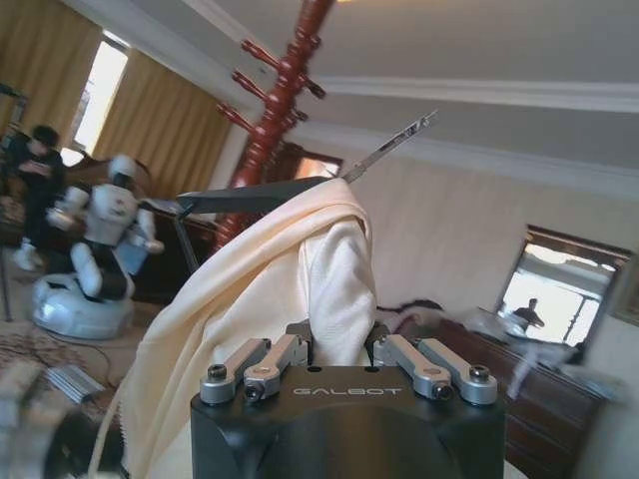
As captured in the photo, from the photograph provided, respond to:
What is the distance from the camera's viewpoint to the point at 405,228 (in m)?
4.214

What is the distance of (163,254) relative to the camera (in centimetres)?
342.4

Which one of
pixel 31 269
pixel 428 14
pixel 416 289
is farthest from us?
pixel 416 289

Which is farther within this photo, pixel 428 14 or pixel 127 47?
pixel 127 47

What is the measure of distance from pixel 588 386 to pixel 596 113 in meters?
1.755

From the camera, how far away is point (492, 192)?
145.70 inches

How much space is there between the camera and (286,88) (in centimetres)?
101.7

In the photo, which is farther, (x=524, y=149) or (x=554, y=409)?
(x=524, y=149)

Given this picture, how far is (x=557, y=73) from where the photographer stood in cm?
241.1

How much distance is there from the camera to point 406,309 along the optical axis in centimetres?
350.1

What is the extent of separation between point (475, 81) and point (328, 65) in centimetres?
139.0

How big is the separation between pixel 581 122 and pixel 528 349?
161.4cm

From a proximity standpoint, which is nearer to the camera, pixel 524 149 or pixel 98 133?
pixel 524 149

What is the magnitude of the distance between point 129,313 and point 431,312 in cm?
228.8

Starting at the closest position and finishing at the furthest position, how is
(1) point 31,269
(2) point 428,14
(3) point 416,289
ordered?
(2) point 428,14 < (1) point 31,269 < (3) point 416,289

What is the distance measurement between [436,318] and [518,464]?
1.126 metres

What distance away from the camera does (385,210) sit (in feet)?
14.545

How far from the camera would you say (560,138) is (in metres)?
2.942

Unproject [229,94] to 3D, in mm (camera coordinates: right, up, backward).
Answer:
(-1071, 1866, -4909)

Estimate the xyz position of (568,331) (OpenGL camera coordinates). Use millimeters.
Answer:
(1979, -698, -3012)

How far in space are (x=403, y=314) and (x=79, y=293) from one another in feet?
7.631

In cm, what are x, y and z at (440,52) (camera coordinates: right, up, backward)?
(88.4, 132.8, -271.1)

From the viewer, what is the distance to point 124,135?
477.7cm
